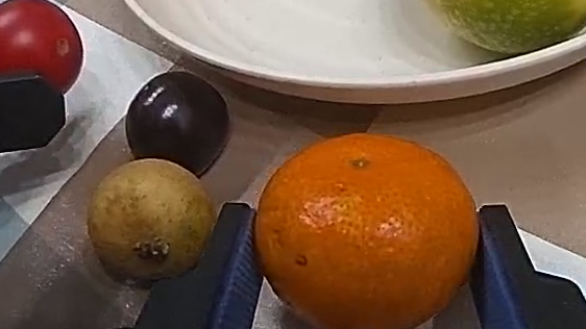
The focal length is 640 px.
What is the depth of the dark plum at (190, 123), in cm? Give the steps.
Actual span ≈ 2.3 cm
Endpoints: (130, 106), (229, 134)
Span in the image = √((229 − 130)² + (134 − 106)²) = 103 px
Depth = focal length × actual span / span in the image = 640 × 2.3 / 103 = 14.3 cm
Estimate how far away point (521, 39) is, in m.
0.126
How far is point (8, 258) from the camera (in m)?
0.133
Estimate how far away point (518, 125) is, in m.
0.137
